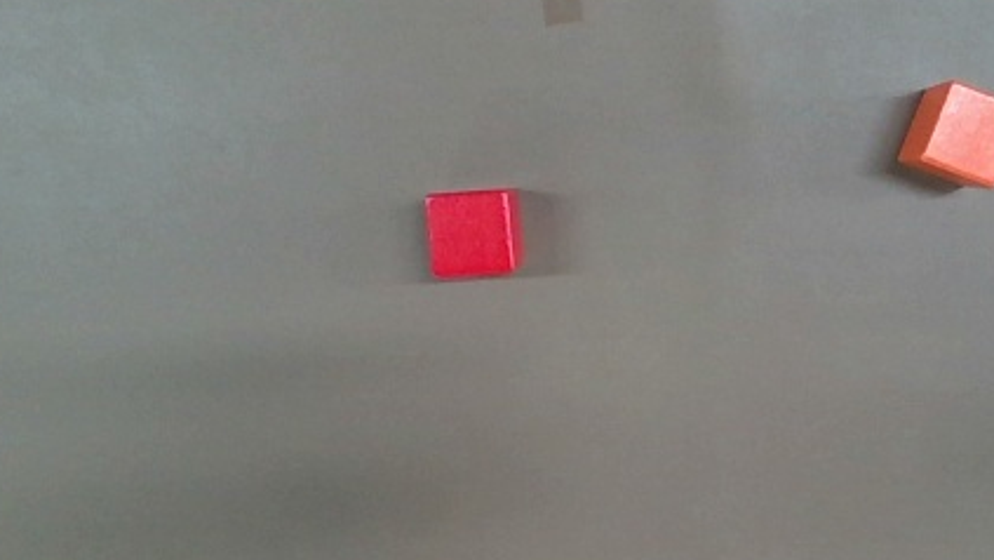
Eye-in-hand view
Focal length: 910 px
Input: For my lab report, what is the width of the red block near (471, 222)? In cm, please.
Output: 5.4
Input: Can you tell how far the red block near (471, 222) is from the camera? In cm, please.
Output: 54.0
